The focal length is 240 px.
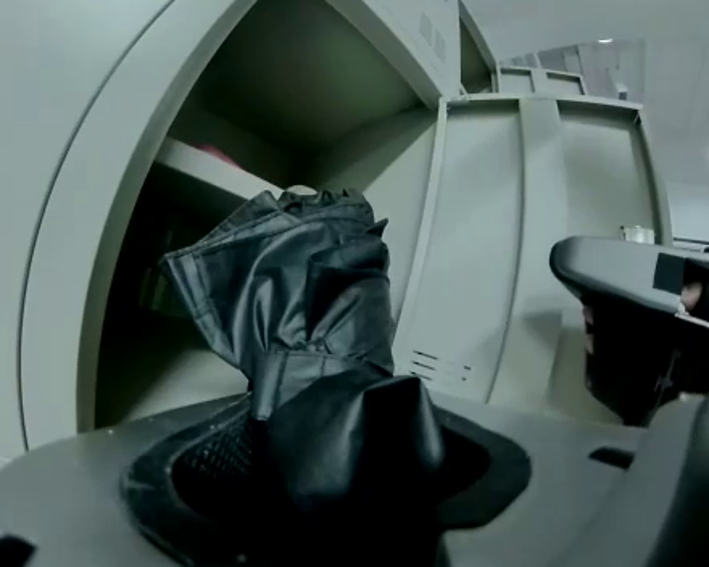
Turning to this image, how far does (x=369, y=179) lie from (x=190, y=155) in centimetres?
26.9

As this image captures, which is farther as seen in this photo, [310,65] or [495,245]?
[310,65]

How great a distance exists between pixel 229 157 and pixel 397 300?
1.532 ft

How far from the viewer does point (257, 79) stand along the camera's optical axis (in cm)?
30.3

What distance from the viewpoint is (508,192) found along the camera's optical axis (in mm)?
228

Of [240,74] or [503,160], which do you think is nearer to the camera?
[503,160]

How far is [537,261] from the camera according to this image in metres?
0.20

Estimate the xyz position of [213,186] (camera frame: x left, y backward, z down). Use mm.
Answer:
(103, -153, -72)

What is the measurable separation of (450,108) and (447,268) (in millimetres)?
215

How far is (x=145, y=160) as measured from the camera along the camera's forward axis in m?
0.09

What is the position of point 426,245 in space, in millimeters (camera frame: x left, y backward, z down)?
(-77, -256, -40)

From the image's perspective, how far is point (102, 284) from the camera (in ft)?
0.28

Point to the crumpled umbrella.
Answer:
[289, 298]

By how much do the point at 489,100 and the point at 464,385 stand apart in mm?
327

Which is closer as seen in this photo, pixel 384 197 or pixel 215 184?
pixel 215 184

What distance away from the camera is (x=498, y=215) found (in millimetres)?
231

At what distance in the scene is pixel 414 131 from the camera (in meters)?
0.31

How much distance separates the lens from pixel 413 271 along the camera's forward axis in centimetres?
25.8
